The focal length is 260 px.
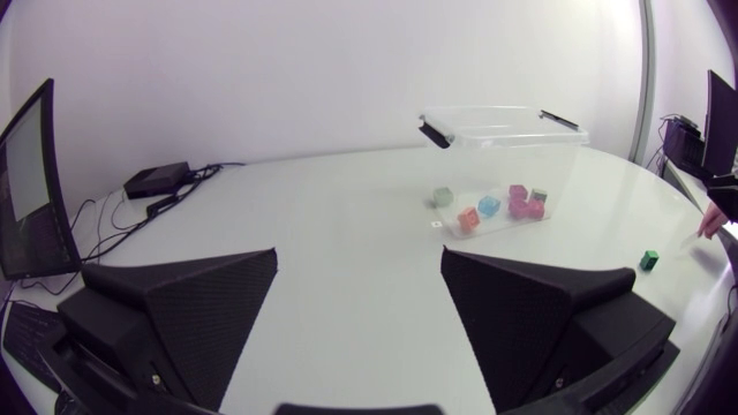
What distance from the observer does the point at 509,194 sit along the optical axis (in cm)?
35.8

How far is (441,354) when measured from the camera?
0.23 m

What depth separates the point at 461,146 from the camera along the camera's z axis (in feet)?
1.01

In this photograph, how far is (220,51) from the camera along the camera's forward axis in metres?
0.59

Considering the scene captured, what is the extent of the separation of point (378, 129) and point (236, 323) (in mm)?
713

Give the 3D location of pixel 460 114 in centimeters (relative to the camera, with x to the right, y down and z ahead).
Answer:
(19.3, -13.8, 45.3)

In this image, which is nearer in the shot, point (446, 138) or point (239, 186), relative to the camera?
point (446, 138)

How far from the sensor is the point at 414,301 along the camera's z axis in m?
0.30

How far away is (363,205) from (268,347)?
324mm

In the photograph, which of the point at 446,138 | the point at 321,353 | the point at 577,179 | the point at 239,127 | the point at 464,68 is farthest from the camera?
the point at 239,127

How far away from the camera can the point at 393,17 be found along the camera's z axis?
22.90 inches

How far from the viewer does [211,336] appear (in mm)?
56

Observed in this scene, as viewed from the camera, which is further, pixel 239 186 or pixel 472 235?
pixel 239 186

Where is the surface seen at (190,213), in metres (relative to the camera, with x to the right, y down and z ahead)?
(-0.399, 0.062, 0.531)

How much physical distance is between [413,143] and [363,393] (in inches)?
26.75

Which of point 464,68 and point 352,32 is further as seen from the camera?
point 464,68

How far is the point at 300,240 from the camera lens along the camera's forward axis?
43.2cm

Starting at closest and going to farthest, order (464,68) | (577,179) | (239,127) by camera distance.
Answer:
1. (577,179)
2. (464,68)
3. (239,127)

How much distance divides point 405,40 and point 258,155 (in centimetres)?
54.1

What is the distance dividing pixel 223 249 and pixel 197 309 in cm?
42.3

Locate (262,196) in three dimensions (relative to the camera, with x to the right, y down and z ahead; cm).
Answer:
(-22.2, 2.0, 57.6)

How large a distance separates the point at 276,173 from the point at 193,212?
249 mm

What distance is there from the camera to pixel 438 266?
0.35 m
